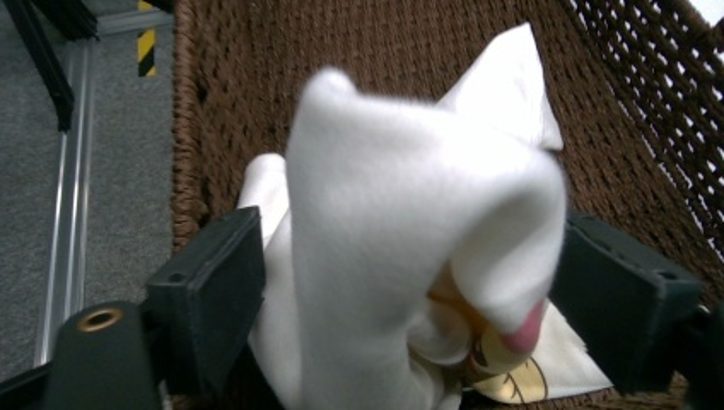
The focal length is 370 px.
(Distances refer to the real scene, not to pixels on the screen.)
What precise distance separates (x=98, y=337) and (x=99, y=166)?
1.083 m

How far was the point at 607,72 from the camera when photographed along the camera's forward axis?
0.264 m

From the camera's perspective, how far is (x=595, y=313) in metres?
0.077

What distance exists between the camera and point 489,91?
0.204 metres

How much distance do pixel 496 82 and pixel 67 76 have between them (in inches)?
50.19

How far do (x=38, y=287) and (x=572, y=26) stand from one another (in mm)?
1076

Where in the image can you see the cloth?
(410, 231)

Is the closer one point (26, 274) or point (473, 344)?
point (473, 344)

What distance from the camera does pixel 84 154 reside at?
947mm

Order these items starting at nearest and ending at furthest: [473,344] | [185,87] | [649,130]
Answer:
[473,344], [185,87], [649,130]

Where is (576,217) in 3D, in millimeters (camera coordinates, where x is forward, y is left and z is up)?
(86, -50, -3)

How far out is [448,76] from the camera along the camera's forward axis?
266 millimetres

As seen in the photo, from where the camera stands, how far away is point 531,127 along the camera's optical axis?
213mm

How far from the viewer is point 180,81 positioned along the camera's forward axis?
12.7cm

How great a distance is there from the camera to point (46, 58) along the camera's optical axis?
0.909m

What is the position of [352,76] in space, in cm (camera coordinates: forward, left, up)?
(26.7, 0.6, 9.3)

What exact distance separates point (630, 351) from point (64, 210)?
111.8 cm

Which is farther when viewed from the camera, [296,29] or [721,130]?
[296,29]
